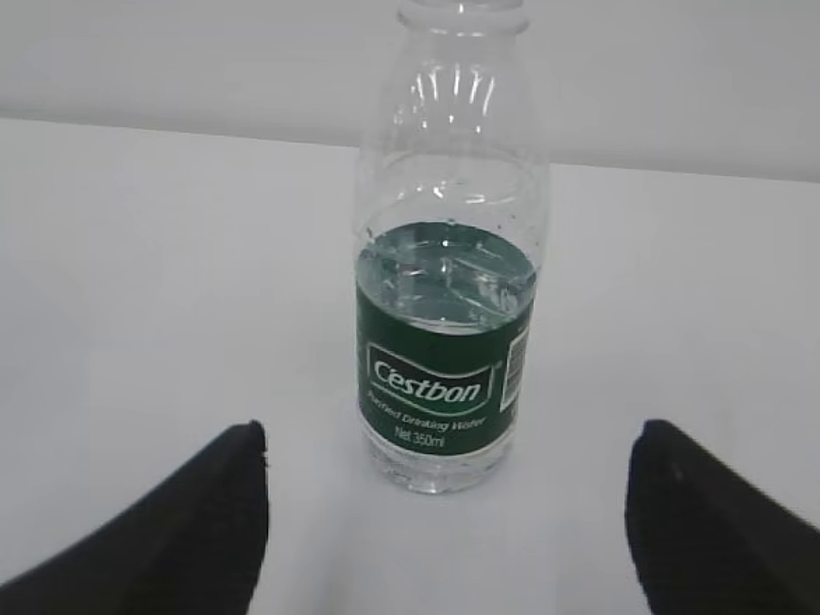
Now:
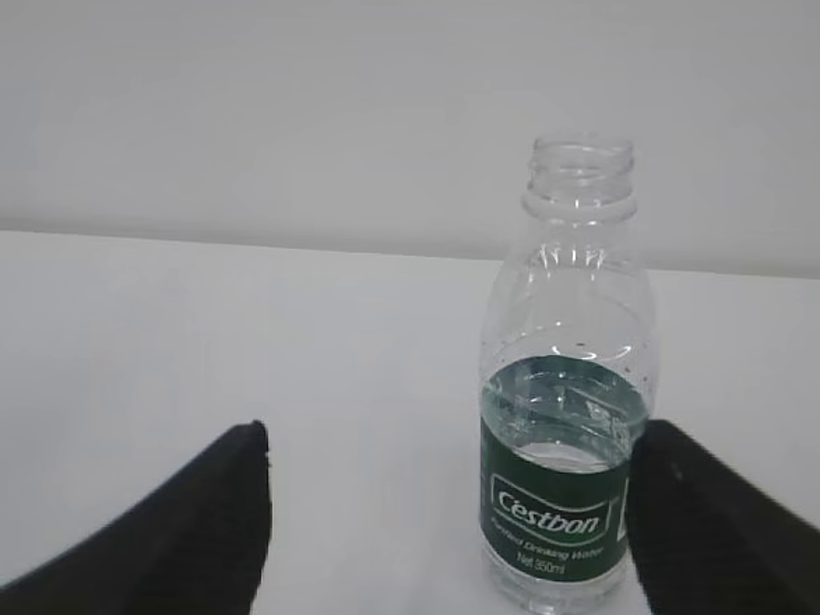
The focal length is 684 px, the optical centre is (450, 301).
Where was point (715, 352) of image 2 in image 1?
[611, 240]
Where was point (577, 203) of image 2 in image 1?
[461, 8]
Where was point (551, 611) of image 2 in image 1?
[431, 488]
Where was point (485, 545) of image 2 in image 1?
[362, 422]
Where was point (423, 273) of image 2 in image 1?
[312, 157]
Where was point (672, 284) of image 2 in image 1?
[573, 175]
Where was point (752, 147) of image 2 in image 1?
[658, 30]
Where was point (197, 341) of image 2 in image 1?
[46, 221]
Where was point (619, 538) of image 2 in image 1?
[502, 410]
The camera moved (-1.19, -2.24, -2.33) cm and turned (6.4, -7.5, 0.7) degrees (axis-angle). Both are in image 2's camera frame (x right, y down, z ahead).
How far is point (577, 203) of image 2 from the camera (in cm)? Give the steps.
Match in image 1: (461, 8)
Lens distortion: small
With the camera's turn undone = (461, 8) rotated by (-6.4, 7.5, -0.7) degrees = (546, 92)
Disparity in y = 92 - 203 = -111 px
Pixels from centre = 92 - 301 = -209 px
Depth = (focal length * move down - pixels from centre * move ahead) / disparity = (684 * (-2.24) - (-209) * (-2.33)) / (-111) = (-1532.16 - 486.97) / (-111) = -2019.13 / (-111) = 18.2 cm
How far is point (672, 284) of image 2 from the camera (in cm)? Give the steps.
Match in image 1: (573, 175)
Lens distortion: small
With the camera's turn undone = (573, 175) rotated by (-6.4, 7.5, -0.7) degrees = (665, 248)
Disparity in y = 248 - 284 = -36 px
Pixels from centre = 248 - 301 = -53 px
Depth = (focal length * move down - pixels from centre * move ahead) / disparity = (684 * (-2.24) - (-53) * (-2.33)) / (-36) = (-1532.16 - 123.49) / (-36) = -1655.65 / (-36) = 46.0 cm
